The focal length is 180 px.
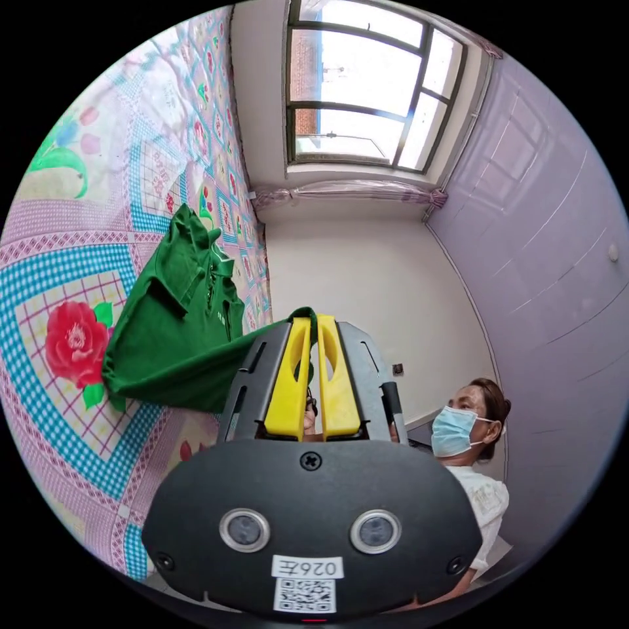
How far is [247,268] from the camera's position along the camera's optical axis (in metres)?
1.214

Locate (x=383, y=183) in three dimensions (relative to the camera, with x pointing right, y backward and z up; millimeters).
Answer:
(776, -1776, 1631)

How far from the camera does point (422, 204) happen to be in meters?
2.037

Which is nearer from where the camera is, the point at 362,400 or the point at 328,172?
the point at 362,400

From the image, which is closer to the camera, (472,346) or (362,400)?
(362,400)

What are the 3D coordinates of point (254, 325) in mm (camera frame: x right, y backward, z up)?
(-401, -1117, -38)

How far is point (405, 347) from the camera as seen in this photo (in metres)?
1.662

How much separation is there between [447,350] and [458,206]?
1.877 meters

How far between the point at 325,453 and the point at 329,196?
224.4 cm

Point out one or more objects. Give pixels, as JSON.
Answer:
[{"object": "window", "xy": [363, 98]}, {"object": "patterned bedspread", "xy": [78, 196]}, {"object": "green t-shirt", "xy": [173, 327]}, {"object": "lilac wall", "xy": [557, 262]}]

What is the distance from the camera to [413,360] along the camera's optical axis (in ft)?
5.337

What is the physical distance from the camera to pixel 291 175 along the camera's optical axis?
1608 mm

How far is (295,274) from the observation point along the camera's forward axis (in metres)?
1.840

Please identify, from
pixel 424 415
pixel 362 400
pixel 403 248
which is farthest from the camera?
pixel 403 248

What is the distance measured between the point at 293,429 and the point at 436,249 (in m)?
2.941

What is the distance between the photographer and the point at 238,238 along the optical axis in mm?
1029

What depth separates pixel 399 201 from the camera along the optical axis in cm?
193.7

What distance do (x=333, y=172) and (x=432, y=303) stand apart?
184.3 cm
